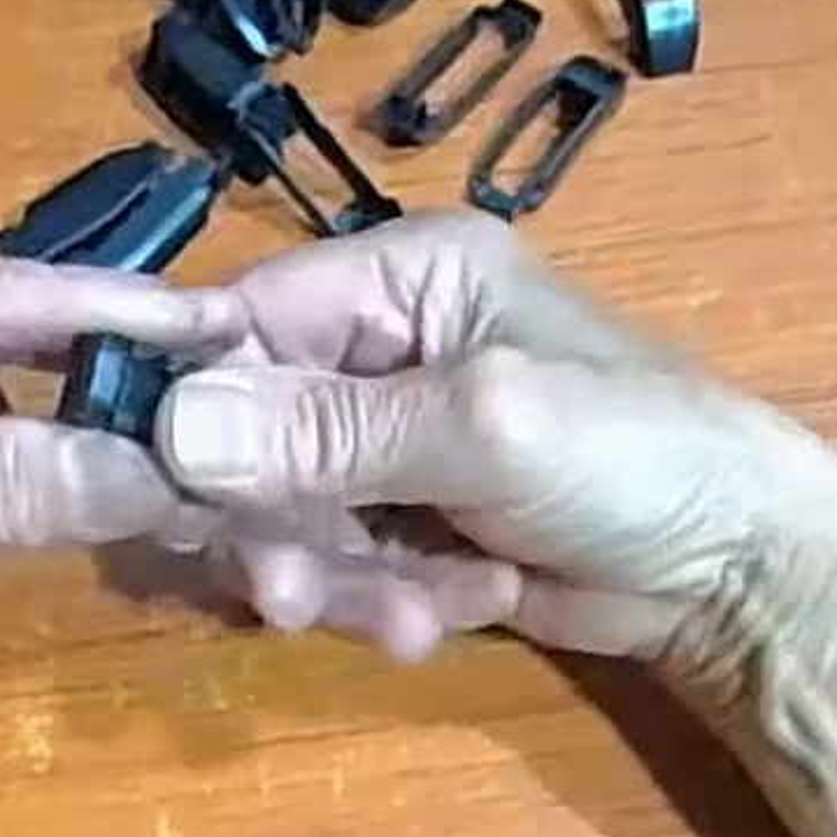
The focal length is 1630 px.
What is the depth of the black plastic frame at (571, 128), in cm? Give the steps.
Endpoints: (603, 60), (485, 211)
Physical size ≈ 4.8 cm
Size in pixels = sqrt((603 - 485)^2 + (211 - 60)^2) = 192 px
Distance from the camera = focal length * physical size / size in pixels = 1630 * 4.8 / 192 = 40.8 cm
